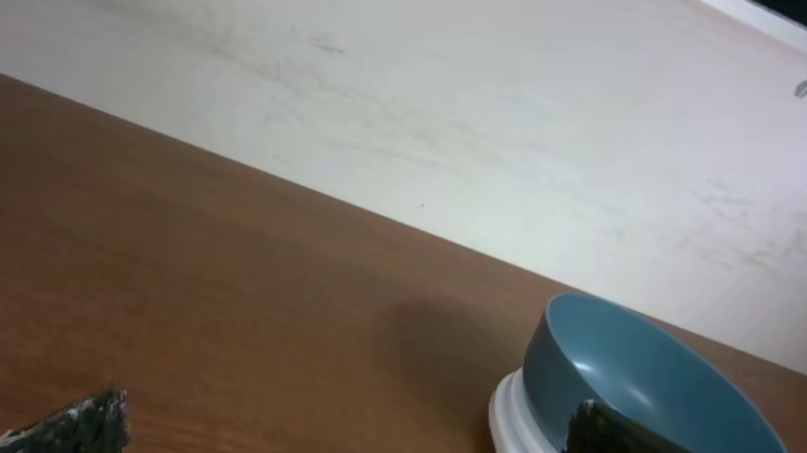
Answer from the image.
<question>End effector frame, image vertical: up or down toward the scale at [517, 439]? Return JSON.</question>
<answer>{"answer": "down"}</answer>
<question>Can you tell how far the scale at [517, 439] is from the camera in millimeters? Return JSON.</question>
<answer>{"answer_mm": 330}</answer>
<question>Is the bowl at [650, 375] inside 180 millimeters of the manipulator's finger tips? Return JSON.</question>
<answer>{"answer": false}</answer>
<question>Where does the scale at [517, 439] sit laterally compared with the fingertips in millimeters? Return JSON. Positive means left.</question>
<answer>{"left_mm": -113}</answer>
